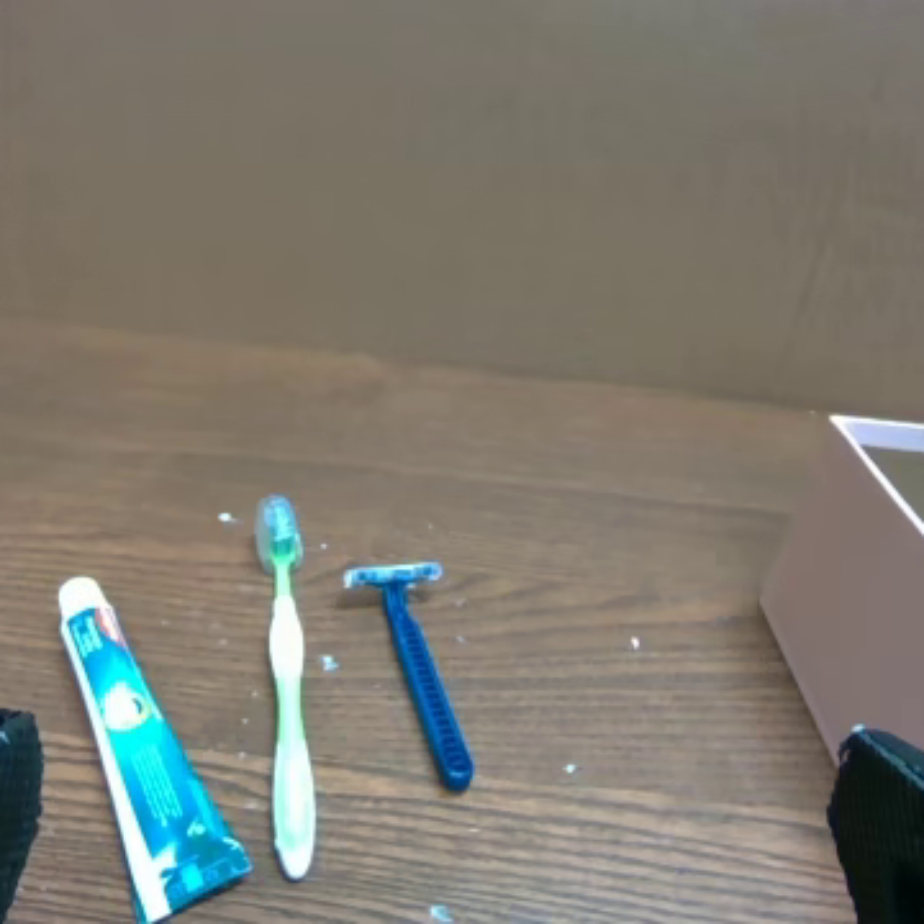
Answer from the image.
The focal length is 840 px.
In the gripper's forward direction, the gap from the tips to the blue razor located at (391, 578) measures 0.240 meters.
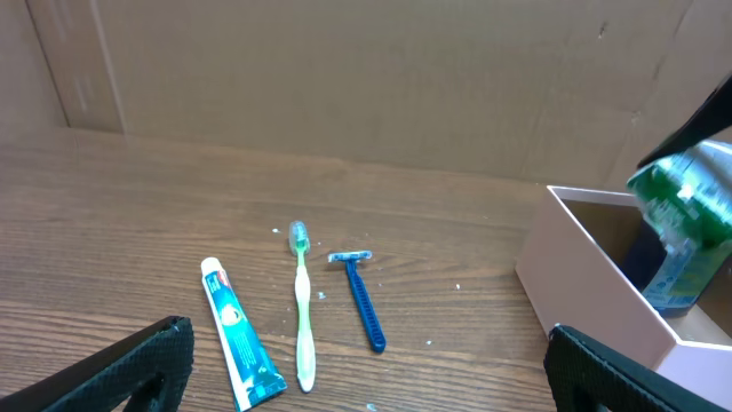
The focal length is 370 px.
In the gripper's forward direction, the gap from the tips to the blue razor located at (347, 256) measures 0.241 meters.
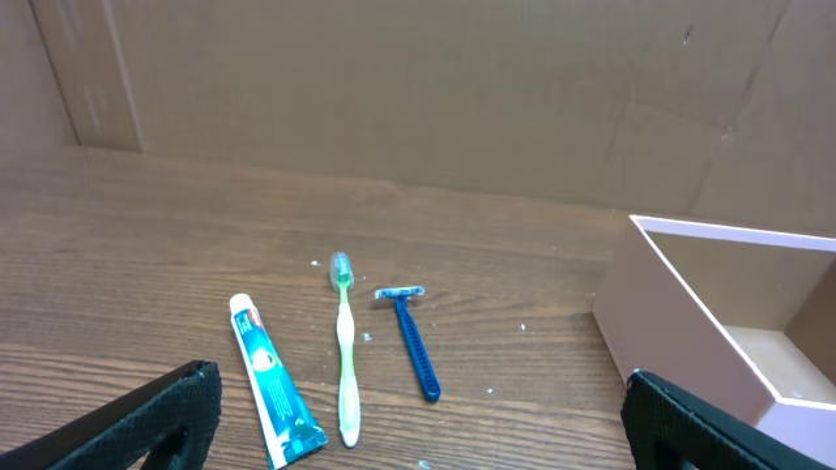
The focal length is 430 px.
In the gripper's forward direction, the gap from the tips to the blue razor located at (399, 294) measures 0.241 meters.
